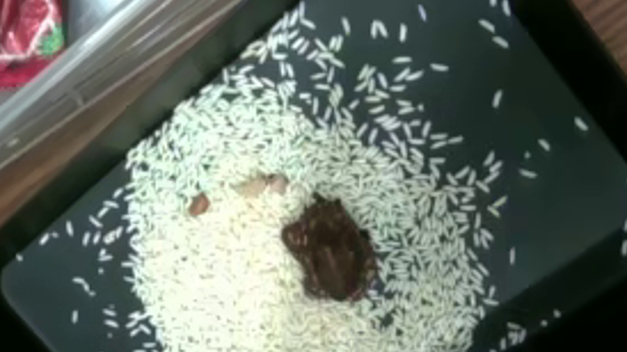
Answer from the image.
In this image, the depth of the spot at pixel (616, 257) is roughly 31 centimeters.
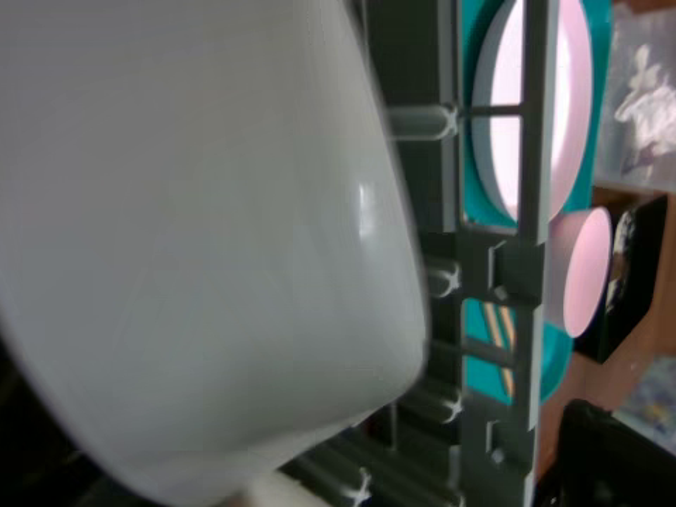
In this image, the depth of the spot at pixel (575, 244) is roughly 35 centimeters.
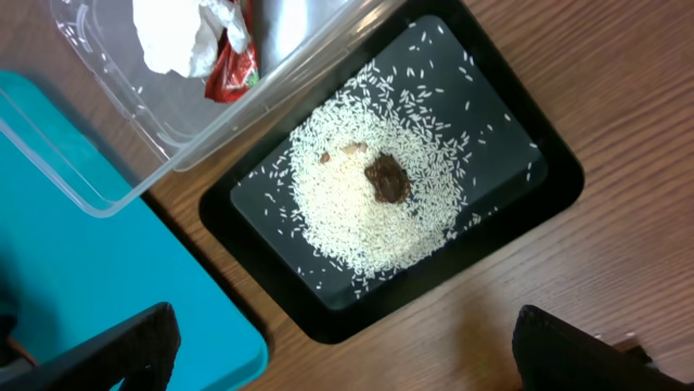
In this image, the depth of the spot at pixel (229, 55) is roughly 27 centimeters.
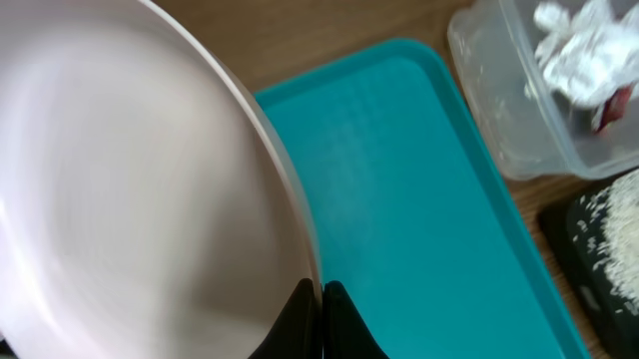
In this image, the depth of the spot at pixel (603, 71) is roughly 30 centimeters.
